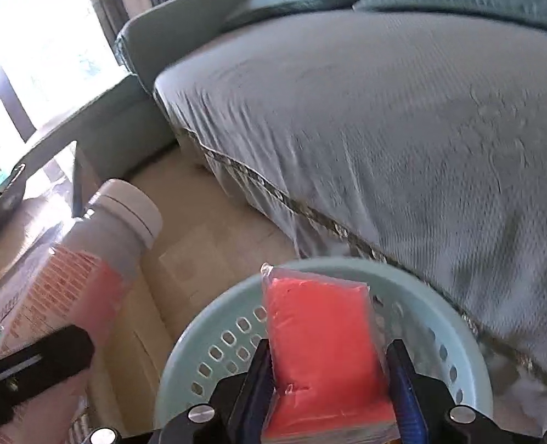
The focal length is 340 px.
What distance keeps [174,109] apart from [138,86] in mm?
419

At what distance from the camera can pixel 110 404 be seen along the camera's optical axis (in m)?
0.228

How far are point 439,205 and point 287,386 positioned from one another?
0.258 m

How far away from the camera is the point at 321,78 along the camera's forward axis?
41.5 centimetres

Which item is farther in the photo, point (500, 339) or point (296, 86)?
point (296, 86)

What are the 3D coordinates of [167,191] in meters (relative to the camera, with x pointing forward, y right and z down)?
(1.243, -0.403, -0.122)

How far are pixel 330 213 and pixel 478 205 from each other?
10.79 inches

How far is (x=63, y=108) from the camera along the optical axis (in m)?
1.613

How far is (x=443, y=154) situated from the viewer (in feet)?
0.865

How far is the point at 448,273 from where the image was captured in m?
0.328

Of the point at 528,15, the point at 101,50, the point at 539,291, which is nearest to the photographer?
the point at 539,291

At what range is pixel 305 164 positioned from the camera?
1.565 ft

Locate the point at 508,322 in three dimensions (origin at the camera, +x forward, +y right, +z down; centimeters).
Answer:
(26.5, 23.1, 9.5)

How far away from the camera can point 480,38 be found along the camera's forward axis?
0.357 meters

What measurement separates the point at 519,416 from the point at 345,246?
0.384 meters

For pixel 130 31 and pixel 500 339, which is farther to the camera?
pixel 130 31

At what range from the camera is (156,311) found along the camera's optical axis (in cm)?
69.8

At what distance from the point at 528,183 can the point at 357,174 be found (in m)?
0.201

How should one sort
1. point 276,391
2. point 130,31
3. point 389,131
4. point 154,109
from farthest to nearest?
point 154,109, point 130,31, point 389,131, point 276,391

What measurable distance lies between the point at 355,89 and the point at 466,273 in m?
0.236

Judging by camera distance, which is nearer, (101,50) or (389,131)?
(389,131)

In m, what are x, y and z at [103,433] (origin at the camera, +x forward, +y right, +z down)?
(0.066, -0.046, 0.050)

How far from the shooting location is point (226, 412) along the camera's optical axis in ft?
0.257
